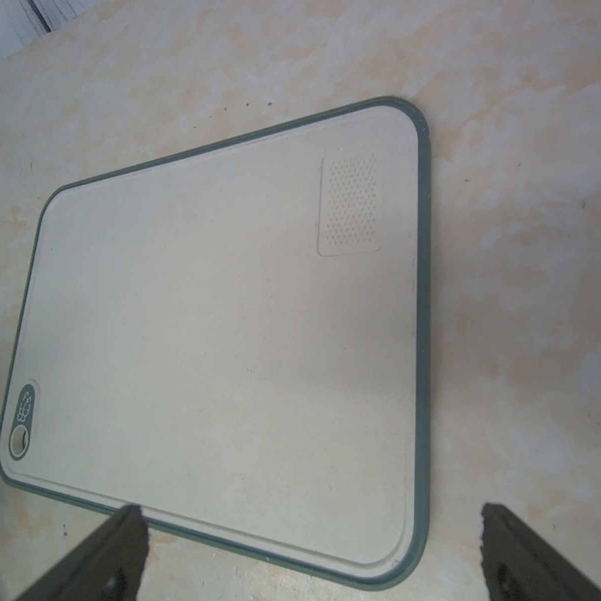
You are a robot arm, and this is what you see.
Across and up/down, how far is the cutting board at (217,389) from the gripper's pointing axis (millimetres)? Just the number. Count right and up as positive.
[-73, -68]

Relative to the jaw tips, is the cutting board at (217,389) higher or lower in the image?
higher

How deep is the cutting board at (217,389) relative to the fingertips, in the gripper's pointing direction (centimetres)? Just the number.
12.7

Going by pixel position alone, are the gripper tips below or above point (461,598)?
above

